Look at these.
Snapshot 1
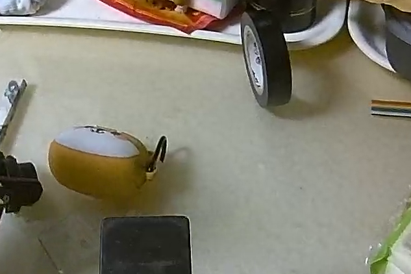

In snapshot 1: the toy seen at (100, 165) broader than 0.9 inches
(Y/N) Y
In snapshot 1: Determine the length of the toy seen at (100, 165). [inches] 2.9 inches
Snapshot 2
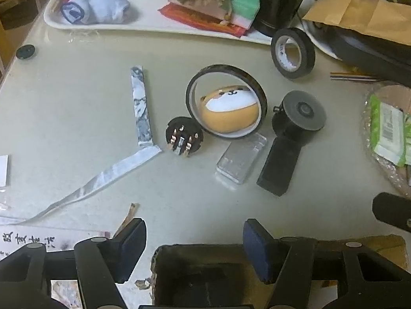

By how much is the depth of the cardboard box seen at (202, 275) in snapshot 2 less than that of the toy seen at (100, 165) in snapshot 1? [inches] 3.3 inches
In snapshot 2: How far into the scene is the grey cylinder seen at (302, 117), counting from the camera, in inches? 12.6 inches
